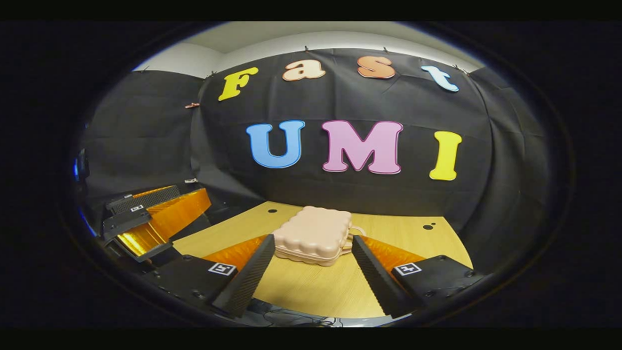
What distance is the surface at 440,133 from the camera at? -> 55.6 centimeters, roughly.
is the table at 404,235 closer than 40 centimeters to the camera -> nope
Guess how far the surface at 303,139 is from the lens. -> Somewhere near 78.5 centimeters.
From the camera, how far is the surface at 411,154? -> I'd say 63.4 centimeters.
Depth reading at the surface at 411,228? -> Approximately 62.6 centimeters.
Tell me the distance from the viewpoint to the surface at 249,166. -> The surface at 249,166 sits about 90.9 centimeters away.
